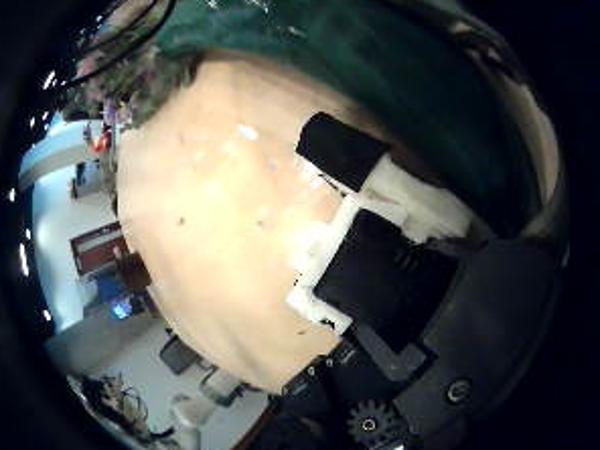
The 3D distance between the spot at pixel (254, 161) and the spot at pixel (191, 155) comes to 6.6 centimeters.
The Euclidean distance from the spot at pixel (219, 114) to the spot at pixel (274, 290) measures 12.4 centimeters.
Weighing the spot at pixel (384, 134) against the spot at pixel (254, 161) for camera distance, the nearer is the spot at pixel (384, 134).
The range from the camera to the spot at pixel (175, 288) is 21.0 centimeters.
